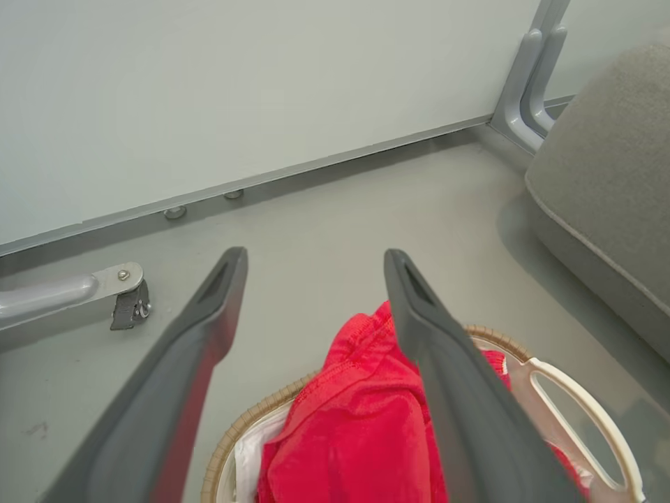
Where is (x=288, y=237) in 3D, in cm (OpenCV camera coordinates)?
(-7.8, -2.5, 57.7)

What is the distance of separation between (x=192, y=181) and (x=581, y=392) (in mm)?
515

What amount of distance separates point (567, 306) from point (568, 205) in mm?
162

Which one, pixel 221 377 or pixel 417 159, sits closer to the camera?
pixel 221 377

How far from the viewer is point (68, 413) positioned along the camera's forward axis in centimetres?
38.7

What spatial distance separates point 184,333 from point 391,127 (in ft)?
1.968

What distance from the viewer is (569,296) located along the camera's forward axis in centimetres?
53.1

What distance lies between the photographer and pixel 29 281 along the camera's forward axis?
492 millimetres

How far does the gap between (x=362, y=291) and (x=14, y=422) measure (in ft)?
1.576

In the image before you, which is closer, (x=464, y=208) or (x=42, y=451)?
(x=42, y=451)

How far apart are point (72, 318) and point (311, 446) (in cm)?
41.7

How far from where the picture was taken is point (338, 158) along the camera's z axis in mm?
604

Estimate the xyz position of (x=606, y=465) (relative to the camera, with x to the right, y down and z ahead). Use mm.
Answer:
(300, 237, 390)

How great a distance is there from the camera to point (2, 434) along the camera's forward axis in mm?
364

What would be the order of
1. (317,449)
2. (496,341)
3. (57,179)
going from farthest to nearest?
(57,179), (496,341), (317,449)

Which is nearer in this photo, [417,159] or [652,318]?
[652,318]

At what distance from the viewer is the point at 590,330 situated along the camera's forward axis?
0.499 m

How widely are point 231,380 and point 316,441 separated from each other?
206 mm

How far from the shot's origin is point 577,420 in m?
0.423

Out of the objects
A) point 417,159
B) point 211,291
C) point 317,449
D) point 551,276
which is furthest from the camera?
point 417,159

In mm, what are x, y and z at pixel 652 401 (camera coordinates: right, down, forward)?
(396, 187, 441)

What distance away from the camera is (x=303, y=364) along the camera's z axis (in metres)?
0.445

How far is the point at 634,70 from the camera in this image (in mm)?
361
